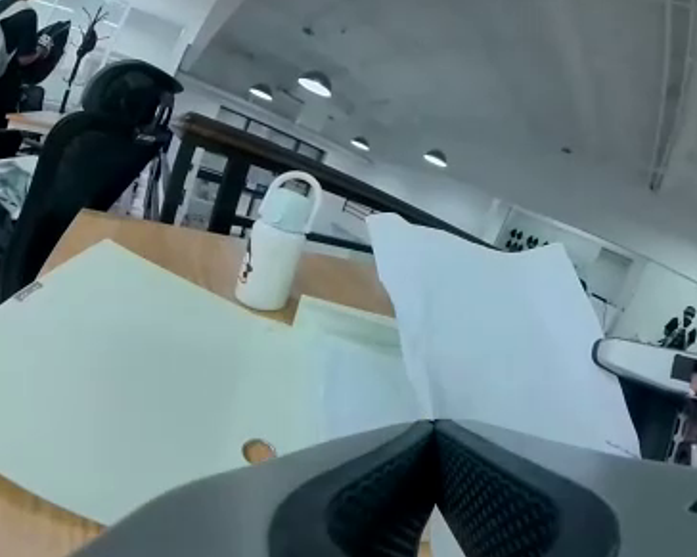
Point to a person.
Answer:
(23, 16)

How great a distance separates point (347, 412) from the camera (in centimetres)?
31.4

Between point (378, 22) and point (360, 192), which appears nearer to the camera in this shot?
point (360, 192)

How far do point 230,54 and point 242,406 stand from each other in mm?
6095

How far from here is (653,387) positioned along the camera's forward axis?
0.121m

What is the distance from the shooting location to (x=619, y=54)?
1.742 metres

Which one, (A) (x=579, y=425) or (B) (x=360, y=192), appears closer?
(A) (x=579, y=425)

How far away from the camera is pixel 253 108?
558.0cm

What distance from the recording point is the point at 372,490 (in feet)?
0.227

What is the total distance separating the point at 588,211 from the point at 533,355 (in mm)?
5809

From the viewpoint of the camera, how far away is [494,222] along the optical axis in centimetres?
534.0

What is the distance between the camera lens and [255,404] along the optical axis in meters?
0.282

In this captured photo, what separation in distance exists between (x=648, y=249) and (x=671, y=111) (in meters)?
2.808

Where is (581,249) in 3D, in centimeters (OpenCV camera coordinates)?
(448.4, -60.7, 446.1)

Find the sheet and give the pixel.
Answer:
(483, 324)

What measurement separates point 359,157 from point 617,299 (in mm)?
6310

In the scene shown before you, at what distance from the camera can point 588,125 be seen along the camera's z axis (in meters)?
3.071

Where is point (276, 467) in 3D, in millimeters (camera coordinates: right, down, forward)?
(-22, 52, 74)

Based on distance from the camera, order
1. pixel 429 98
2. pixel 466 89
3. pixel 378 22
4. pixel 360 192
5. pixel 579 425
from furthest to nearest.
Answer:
pixel 429 98 > pixel 466 89 > pixel 378 22 > pixel 360 192 > pixel 579 425
